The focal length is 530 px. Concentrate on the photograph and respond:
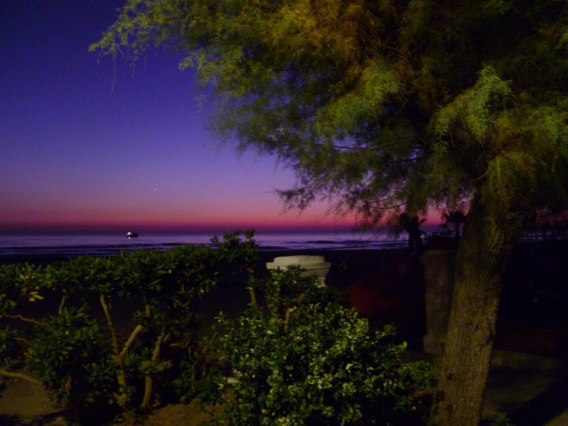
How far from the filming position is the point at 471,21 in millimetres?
4270

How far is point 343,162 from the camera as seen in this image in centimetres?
429

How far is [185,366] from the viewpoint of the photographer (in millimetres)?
4766

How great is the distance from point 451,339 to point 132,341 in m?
2.59

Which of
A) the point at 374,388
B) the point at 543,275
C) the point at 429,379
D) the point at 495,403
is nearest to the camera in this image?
the point at 374,388

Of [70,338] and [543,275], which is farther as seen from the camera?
[543,275]

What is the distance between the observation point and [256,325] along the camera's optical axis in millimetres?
3641

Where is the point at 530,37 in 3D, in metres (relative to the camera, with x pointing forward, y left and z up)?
(4.27, -2.00, 1.43)

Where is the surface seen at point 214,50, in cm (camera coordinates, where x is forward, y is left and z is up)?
(478, 63, 147)

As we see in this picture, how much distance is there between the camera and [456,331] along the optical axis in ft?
13.4

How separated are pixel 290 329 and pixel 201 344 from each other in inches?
49.4

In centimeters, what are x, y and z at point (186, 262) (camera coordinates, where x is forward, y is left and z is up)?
(436, 81, -41)

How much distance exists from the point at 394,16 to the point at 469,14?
0.66 m

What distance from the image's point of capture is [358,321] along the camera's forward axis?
377cm

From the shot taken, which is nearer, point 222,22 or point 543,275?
point 222,22

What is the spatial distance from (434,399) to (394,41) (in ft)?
10.0

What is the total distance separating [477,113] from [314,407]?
7.71ft

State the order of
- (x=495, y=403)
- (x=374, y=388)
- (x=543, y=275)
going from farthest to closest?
1. (x=543, y=275)
2. (x=495, y=403)
3. (x=374, y=388)

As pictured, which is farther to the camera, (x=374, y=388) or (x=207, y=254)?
(x=207, y=254)

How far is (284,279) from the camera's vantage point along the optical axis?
455cm

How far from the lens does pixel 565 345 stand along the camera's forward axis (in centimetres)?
641

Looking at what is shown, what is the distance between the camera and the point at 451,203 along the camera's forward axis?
13.8 feet

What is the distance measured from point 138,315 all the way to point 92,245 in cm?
5125
